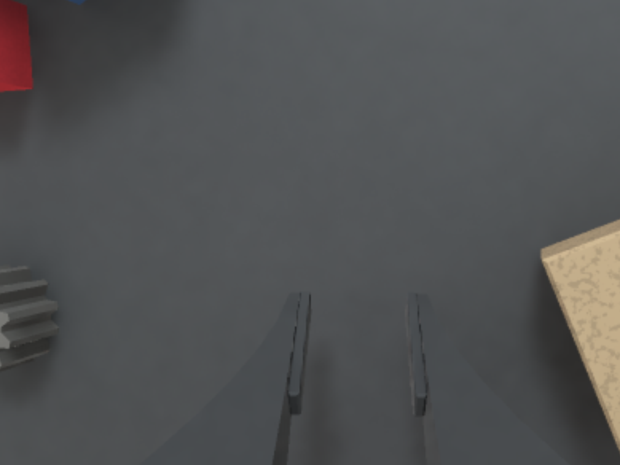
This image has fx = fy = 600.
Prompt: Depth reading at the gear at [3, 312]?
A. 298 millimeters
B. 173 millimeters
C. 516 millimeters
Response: B. 173 millimeters

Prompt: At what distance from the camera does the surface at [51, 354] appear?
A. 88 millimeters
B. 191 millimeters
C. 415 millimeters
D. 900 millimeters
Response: B. 191 millimeters

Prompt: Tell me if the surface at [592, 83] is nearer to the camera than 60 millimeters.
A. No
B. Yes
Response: A. No

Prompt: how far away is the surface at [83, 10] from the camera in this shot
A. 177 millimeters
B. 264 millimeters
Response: A. 177 millimeters

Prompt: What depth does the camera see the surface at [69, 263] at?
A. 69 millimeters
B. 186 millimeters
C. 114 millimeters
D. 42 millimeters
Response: B. 186 millimeters

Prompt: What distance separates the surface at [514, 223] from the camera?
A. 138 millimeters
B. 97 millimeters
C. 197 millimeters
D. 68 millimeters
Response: A. 138 millimeters

